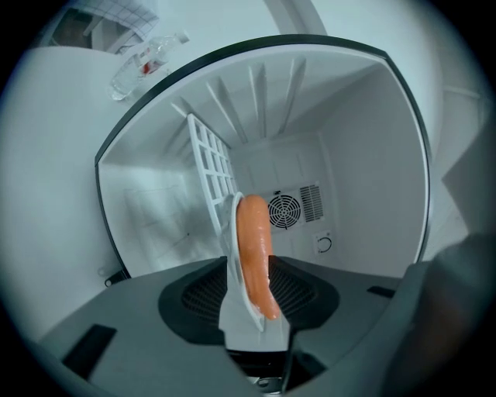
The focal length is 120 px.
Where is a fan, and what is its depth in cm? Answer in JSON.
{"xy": [284, 210], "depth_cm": 27.2}
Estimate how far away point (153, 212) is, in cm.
19.9
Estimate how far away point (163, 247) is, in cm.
20.1
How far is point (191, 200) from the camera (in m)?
0.307
